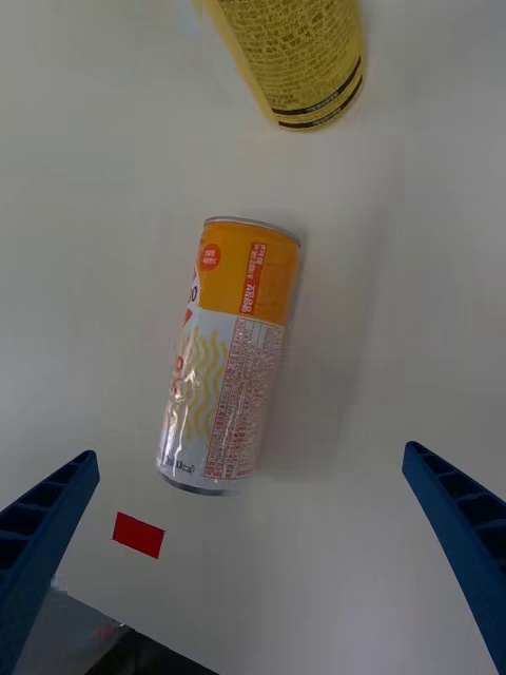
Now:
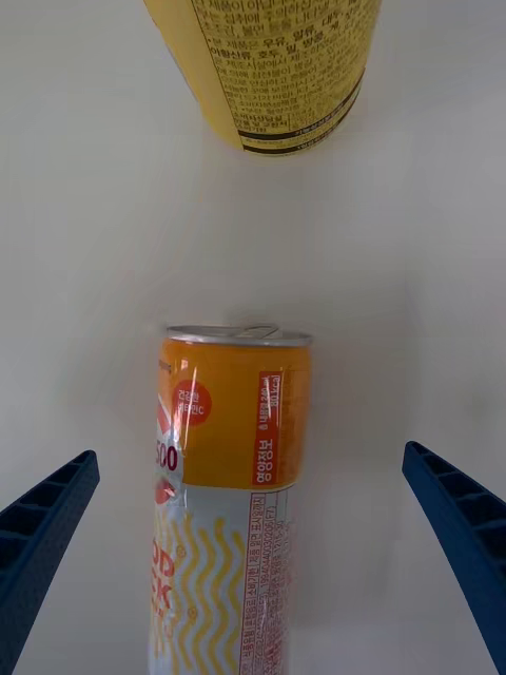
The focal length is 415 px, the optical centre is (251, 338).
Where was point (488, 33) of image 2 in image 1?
[457, 52]
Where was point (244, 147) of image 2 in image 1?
[279, 123]
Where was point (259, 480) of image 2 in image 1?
[243, 310]
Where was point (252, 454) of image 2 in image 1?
[241, 292]
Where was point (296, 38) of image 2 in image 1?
[284, 40]
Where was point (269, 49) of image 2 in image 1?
[271, 46]
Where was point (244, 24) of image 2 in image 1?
[254, 33]
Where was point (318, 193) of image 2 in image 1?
[327, 157]
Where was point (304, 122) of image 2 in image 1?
[309, 101]
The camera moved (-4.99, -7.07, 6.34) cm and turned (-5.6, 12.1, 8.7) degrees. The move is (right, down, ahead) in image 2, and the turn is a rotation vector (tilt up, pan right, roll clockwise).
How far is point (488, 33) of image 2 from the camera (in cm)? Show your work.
Same point in image 1: (457, 52)
Lens distortion: small
Corrected for the turn = (457, 52) rotated by (5.6, -12.1, -8.7) degrees = (321, -11)
Shift in x = 321 - 488 = -167 px
Pixels from centre = 321 - 251 = 70 px
Depth = (focal length * move right - pixels from centre * move ahead) / shift = (415 * (-4.99) - 70 * 6.34) / (-167) = (-2070.85 - 443.8) / (-167) = -2514.65 / (-167) = 15.1 cm
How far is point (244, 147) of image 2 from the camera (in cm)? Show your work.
Same point in image 1: (279, 123)
Lens distortion: small
Corrected for the turn = (279, 123) rotated by (5.6, -12.1, -8.7) degrees = (151, 69)
Shift in x = 151 - 244 = -93 px
Pixels from centre = 151 - 251 = -100 px
Depth = (focal length * move right - pixels from centre * move ahead) / shift = (415 * (-4.99) - (-100) * 6.34) / (-93) = (-2070.85 - (-634)) / (-93) = -1436.85 / (-93) = 15.4 cm
